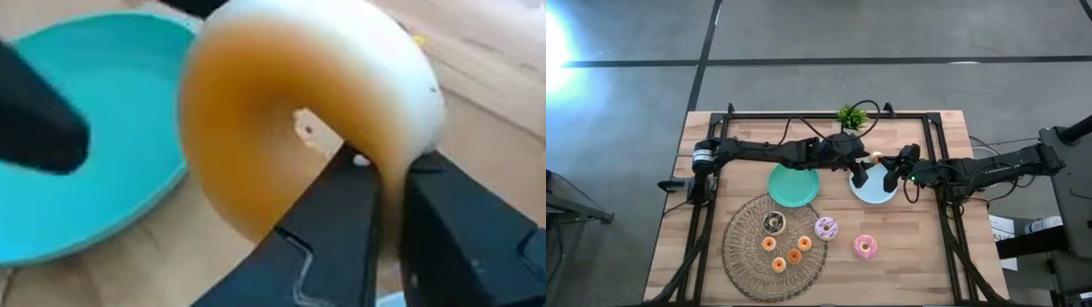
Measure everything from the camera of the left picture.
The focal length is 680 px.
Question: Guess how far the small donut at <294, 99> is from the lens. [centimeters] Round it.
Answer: 10 cm.

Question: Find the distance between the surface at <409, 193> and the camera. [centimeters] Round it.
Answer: 9 cm.

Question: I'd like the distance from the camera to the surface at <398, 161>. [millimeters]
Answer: 97 mm.

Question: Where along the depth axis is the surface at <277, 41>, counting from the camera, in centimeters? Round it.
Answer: 10 cm.

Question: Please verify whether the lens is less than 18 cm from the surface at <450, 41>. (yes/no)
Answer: No.

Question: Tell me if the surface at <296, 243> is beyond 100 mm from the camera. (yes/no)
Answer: No.

